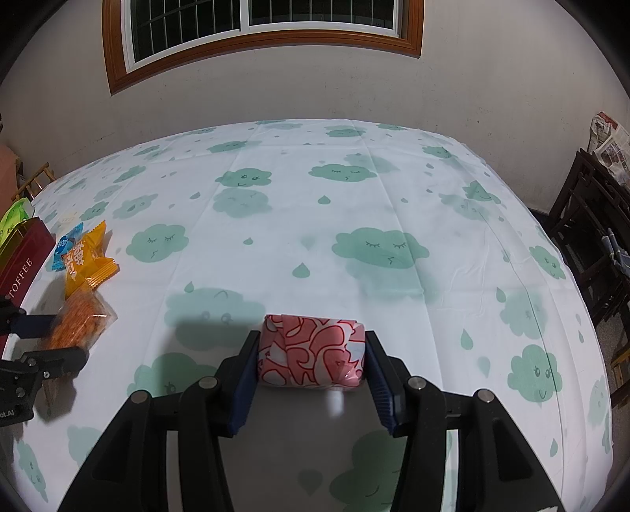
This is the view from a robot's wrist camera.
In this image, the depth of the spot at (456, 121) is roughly 86 cm.
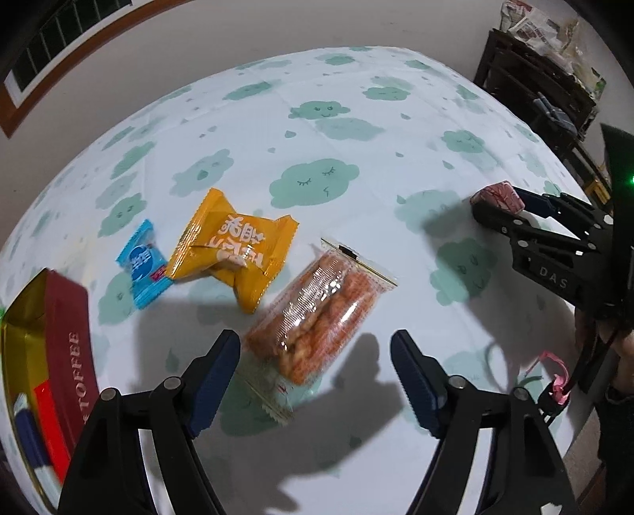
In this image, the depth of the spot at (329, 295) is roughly 13 cm.
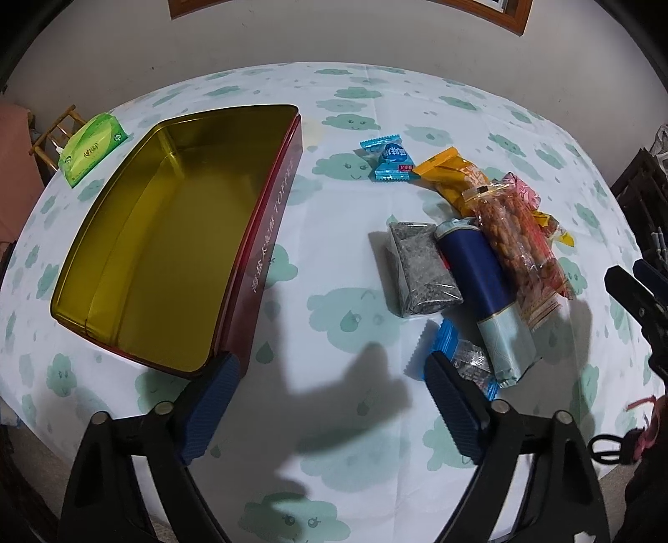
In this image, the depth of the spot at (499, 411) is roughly 6 cm.
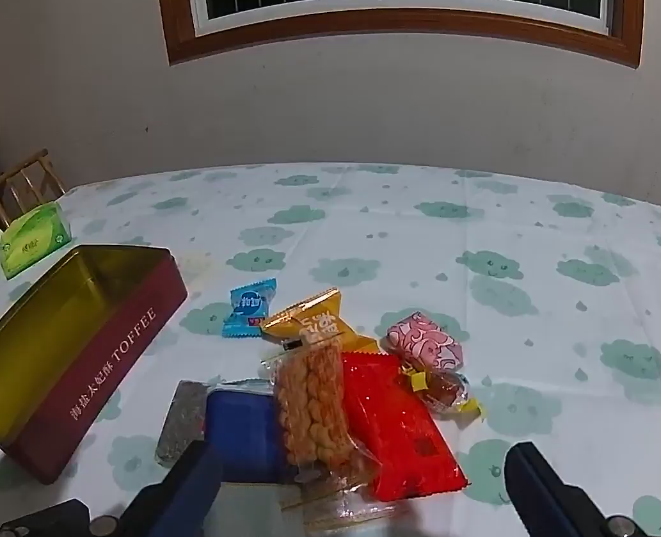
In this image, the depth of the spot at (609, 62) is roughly 84 cm.
